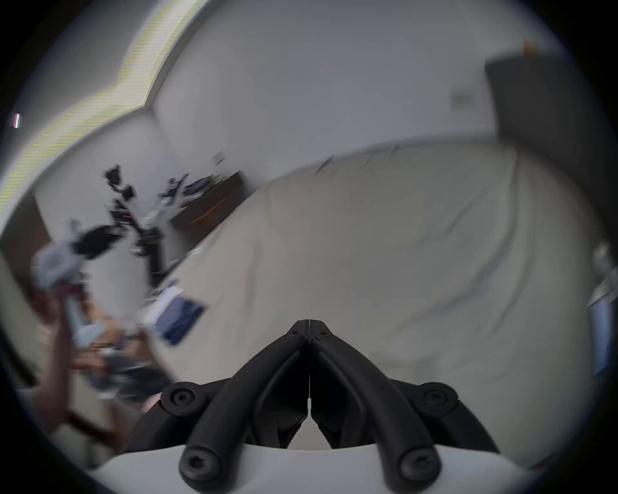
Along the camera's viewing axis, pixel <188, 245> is 2055 millimetres out.
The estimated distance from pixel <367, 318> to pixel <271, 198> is 1005 millimetres.
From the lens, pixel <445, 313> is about 229 millimetres away.
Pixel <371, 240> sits 439 millimetres from the camera.
